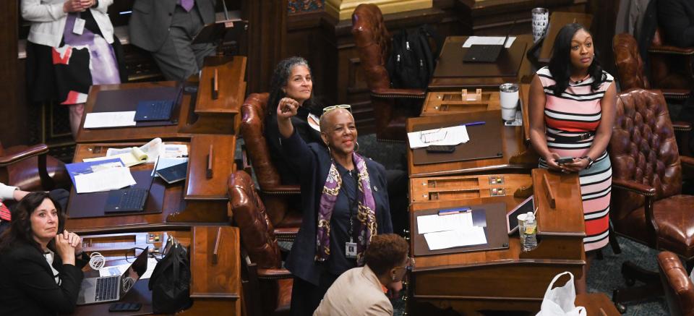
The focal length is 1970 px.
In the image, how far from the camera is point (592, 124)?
967 cm

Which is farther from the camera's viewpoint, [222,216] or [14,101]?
[14,101]

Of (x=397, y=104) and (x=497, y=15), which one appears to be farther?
(x=497, y=15)

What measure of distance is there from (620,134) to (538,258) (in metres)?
2.31

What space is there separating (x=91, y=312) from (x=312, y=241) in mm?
984

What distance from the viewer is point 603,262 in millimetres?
11641

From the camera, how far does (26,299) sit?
27.0 feet

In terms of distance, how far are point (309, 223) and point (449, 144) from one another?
92.2 inches

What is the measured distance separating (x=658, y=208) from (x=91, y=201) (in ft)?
10.2

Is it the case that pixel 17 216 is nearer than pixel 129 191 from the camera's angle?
Yes

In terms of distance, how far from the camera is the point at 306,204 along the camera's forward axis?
842 cm

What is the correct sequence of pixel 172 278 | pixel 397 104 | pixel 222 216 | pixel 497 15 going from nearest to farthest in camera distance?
pixel 172 278
pixel 222 216
pixel 397 104
pixel 497 15

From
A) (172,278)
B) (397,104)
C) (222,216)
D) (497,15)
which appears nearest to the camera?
(172,278)

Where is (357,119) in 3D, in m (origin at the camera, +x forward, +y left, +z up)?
(15.33, -0.08, 0.30)

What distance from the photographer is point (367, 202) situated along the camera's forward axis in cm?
828

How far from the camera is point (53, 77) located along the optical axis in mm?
13148

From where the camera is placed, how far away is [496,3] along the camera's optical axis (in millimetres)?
15555

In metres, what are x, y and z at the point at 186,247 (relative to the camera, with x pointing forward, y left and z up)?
(9.01, 0.74, -0.41)

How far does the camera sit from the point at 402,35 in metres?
13.5

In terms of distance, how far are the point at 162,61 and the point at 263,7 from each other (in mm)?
935

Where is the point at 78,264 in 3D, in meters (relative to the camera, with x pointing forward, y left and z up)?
(9.00, 1.23, -0.49)

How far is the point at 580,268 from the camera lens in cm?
868

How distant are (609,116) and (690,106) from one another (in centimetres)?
311
